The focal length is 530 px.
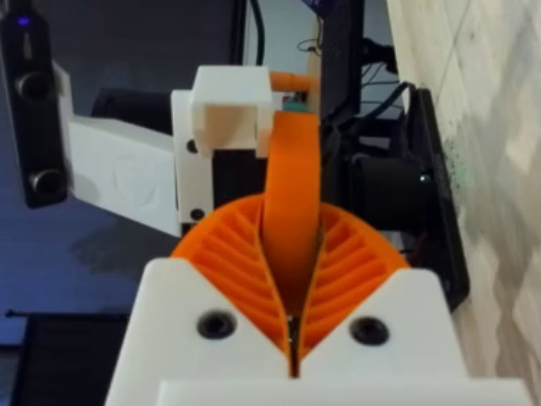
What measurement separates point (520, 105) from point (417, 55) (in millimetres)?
223

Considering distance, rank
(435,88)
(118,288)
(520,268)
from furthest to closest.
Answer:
(118,288) → (435,88) → (520,268)

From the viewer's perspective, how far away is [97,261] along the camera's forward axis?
2.246m

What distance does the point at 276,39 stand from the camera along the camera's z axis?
2680mm

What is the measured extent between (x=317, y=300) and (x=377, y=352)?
24 millimetres

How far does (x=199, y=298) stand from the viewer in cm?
11.9

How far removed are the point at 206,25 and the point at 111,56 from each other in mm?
519

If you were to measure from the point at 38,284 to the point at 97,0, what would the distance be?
151.4 cm

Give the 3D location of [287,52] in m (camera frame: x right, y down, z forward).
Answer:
(0.085, -0.770, 2.655)

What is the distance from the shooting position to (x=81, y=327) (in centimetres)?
183.3

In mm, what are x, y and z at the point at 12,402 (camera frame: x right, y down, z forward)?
(-811, 626, 1704)

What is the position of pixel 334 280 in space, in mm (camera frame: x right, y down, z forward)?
(16, 19, 132)

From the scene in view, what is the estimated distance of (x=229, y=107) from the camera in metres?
0.212

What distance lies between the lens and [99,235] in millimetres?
2283

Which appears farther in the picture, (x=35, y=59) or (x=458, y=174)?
(x=458, y=174)

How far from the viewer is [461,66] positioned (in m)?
0.405

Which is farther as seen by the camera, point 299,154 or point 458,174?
point 458,174

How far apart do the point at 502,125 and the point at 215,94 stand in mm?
209

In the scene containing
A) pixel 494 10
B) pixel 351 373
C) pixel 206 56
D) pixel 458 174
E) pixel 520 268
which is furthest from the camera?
pixel 206 56

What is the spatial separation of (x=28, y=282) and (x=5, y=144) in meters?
0.650

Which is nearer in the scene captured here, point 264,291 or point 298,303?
point 264,291

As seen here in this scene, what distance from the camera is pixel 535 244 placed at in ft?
0.954

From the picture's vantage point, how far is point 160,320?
11.4 centimetres
